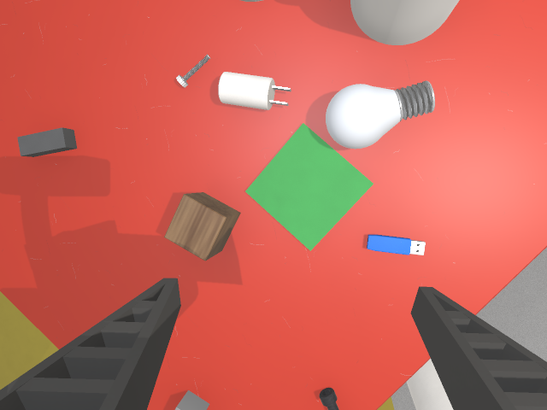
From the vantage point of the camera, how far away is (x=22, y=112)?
357 millimetres

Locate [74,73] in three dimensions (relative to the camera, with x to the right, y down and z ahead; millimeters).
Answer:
(-213, -142, 341)

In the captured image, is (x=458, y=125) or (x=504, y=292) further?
(x=504, y=292)

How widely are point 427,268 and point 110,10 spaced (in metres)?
0.403

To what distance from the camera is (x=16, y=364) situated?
1.465 m

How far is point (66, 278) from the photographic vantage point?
362mm

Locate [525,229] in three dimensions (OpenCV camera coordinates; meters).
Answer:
(0.213, 0.021, 0.269)

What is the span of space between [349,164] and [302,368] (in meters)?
0.205

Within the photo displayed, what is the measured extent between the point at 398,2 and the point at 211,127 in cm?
18.7

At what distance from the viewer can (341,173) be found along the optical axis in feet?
0.958

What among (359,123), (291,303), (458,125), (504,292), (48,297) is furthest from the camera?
(504,292)

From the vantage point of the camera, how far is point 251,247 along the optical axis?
1.040 ft

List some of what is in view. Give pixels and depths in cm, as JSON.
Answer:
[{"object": "bulb", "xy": [374, 111], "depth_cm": 23.9}, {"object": "plug", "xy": [395, 244], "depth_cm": 28.3}, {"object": "bolt", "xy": [191, 72], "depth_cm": 30.7}, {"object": "tile", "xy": [308, 187], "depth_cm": 29.9}, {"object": "block", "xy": [202, 225], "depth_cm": 27.8}]

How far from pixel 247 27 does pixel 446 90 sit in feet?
0.621

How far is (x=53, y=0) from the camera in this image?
33.9cm

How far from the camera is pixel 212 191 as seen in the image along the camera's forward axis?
12.62 inches

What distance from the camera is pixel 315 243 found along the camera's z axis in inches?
11.86

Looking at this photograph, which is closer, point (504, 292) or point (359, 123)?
point (359, 123)
